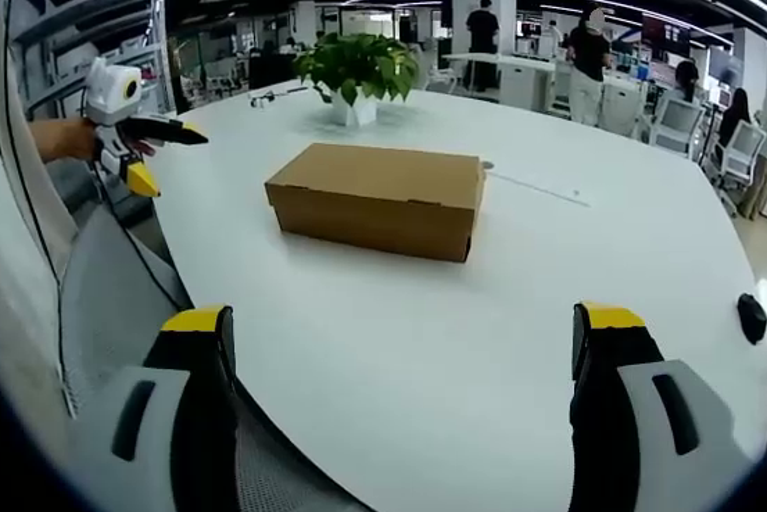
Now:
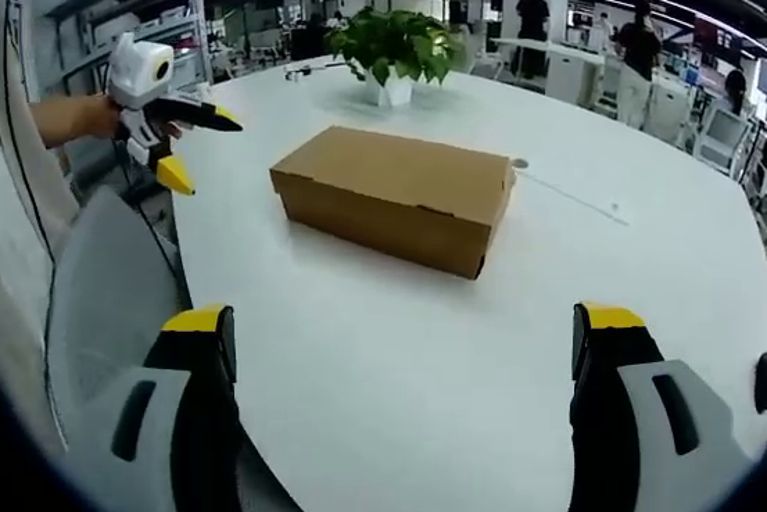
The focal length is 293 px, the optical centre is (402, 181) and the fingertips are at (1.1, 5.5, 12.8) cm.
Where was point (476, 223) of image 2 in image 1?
[462, 209]
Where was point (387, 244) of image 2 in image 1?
[379, 242]
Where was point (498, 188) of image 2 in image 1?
[474, 180]
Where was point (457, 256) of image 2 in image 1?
[445, 242]
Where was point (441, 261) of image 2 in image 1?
[431, 250]
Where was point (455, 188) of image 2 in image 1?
[436, 183]
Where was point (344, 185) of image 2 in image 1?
[337, 190]
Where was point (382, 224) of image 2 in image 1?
[375, 222]
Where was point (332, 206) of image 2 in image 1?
[326, 211]
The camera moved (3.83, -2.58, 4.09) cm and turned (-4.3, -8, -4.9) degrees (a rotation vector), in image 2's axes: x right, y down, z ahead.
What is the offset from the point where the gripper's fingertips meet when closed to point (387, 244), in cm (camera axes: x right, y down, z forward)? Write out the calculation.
Same point in image 1: (379, 242)
Lens distortion: small
Without the rotation = (379, 242) rotated by (4.3, 8, 4.9) degrees = (416, 219)
Parallax in x = 416 − 387 = 29 px
Pixels from centre = 416 − 402 = 14 px
Depth = (focal length × move right − pixels from centre × move ahead) / parallax = (293 × 3.83 − 14 × 4.09) / 29 = (1122.19 − 57.26) / 29 = 1064.93 / 29 = 36.7 cm
Right of the camera ≈ -1.9 cm
Down from the camera ≈ 8.1 cm
Offset = (right, down, depth) − fingertips = (-1.9, 8.1, 36.7) − (1.1, 5.5, 12.8) = (-3.0, 2.6, 23.9) cm
Would the fingertips close on that exact spot? no
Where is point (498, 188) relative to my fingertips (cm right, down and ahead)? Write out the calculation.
Same point in image 1: (474, 180)
Lens distortion: too large to triangulate
Depth by eye ≈ 32.6 cm
Right of the camera ≈ 11.1 cm
Down from the camera ≈ 0.8 cm
Offset = (right, down, depth) − fingertips = (11.1, 0.8, 32.6) − (1.1, 5.5, 12.8) = (10.0, -4.7, 19.8) cm
Would the fingertips close on that exact spot? no
